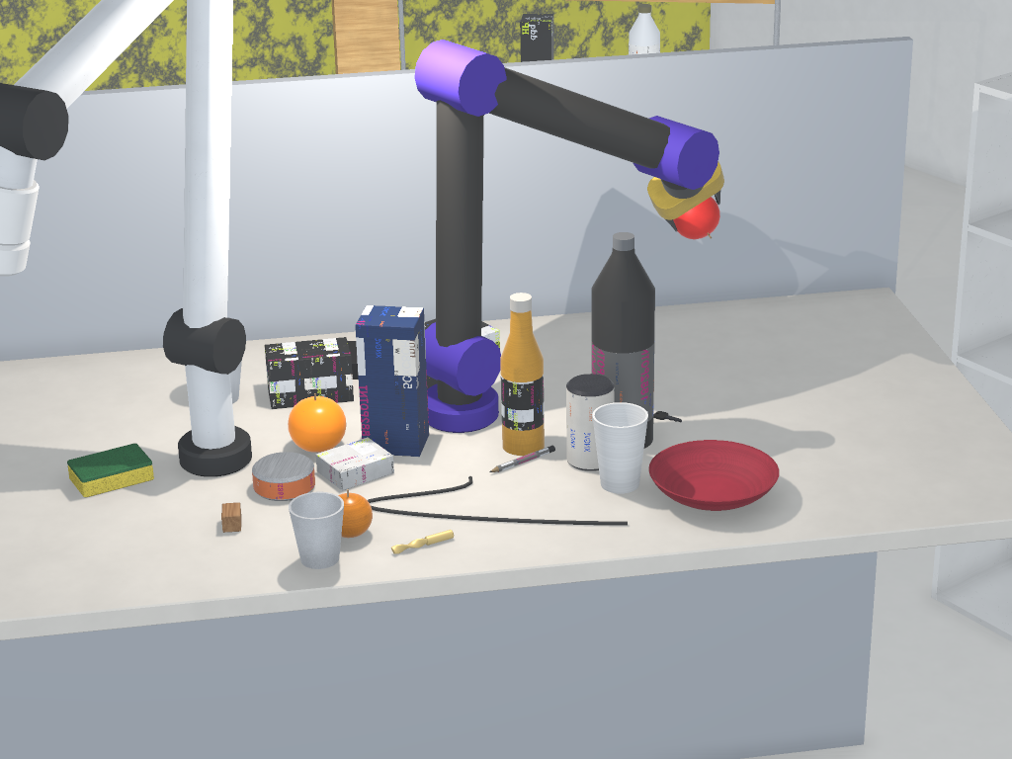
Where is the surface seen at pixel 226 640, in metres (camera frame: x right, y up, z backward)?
(-0.478, -0.448, -3.422)

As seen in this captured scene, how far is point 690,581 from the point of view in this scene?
3.519m

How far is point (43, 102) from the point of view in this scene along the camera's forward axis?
2204 mm

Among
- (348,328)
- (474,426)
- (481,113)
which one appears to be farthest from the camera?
(348,328)

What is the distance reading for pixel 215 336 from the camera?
105.93 inches

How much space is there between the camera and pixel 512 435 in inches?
110.57

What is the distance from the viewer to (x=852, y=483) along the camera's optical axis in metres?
2.726

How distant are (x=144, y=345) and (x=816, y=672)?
137.0cm

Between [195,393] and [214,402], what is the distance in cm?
3.0

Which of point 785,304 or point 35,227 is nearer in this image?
point 35,227

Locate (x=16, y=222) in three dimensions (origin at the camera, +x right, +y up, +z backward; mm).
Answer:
(-551, 176, -2249)

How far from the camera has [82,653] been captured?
3389 millimetres

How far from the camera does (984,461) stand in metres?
2.776

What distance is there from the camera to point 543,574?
2.553m

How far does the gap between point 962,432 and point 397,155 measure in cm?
95.2

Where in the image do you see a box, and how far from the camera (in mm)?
(355, 463), 2745 mm

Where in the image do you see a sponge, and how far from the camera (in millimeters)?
[110, 469], 2742 millimeters

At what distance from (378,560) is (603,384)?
0.411 m

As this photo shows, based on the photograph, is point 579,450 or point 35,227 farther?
point 35,227
